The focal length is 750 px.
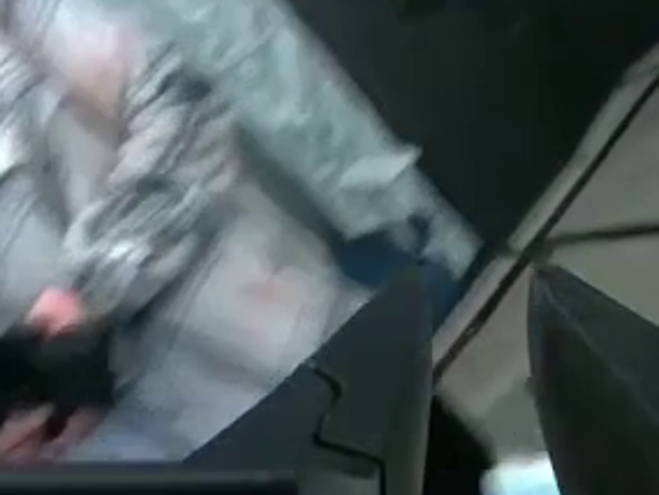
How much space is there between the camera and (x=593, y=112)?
119.26 inches

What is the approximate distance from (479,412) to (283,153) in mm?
970

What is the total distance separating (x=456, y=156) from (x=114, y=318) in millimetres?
2109

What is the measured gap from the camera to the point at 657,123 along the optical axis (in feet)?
8.659

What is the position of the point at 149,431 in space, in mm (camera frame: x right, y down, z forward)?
(-155, 160, 702)

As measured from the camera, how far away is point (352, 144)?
2.454 metres

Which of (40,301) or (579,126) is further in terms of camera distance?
(579,126)

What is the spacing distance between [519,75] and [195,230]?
2443 millimetres

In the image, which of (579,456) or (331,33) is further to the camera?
(331,33)

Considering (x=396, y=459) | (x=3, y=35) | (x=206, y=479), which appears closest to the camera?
(x=206, y=479)

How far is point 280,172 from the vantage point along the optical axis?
1836 mm

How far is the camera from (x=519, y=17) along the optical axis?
2.906 metres

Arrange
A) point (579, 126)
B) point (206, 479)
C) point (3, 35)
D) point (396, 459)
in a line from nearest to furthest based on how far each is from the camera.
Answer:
point (206, 479) → point (396, 459) → point (3, 35) → point (579, 126)

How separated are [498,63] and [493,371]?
127.8 cm

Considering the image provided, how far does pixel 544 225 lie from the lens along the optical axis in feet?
8.635

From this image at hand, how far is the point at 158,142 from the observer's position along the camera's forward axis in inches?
25.82

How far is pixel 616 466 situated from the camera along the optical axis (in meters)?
0.073

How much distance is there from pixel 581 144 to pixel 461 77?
623 mm

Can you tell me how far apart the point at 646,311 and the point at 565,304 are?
75.89 inches

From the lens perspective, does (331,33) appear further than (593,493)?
Yes

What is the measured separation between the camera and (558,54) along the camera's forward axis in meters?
2.984

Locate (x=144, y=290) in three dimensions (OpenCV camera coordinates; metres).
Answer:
(-0.150, 0.034, 0.652)

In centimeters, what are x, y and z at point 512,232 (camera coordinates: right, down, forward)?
(66.7, -5.6, 269.3)
